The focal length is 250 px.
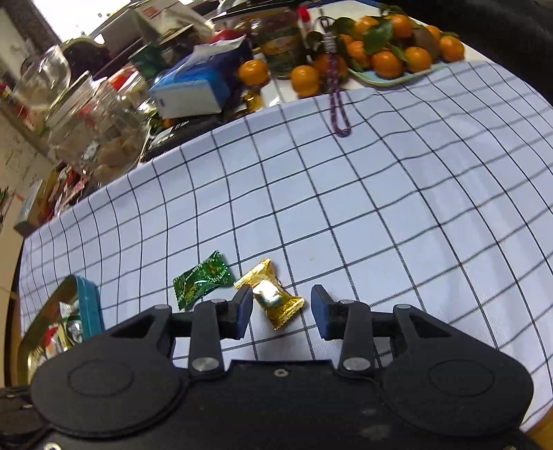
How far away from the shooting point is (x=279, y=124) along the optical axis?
0.270 meters

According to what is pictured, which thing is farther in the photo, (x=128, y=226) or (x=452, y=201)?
(x=128, y=226)

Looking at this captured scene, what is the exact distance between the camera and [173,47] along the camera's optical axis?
0.363 metres

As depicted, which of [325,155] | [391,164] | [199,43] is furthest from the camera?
[199,43]

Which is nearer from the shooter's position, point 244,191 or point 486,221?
point 486,221

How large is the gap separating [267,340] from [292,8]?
1.051 feet

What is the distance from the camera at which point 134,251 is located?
0.270 m

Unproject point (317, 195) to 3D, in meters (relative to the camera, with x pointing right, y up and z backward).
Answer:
(0.030, 0.028, -0.225)

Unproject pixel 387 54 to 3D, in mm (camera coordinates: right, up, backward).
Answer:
(132, 217, -252)

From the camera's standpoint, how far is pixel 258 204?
24.2 centimetres

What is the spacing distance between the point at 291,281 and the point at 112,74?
242.7 cm

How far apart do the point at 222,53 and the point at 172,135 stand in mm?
141

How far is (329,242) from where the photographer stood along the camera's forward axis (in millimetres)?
200

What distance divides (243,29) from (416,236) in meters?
0.465

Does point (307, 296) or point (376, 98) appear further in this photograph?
point (376, 98)

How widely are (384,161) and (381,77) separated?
0.513 ft

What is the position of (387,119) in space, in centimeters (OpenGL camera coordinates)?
(11.0, 11.3, -24.2)

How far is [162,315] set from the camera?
0.079 metres

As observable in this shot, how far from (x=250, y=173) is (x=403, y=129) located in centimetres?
16.6

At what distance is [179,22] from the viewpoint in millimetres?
385

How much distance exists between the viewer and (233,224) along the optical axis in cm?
24.0

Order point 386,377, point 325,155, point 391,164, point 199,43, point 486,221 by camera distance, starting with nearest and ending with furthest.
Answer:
point 386,377 < point 486,221 < point 391,164 < point 325,155 < point 199,43

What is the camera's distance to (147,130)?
38.3 cm
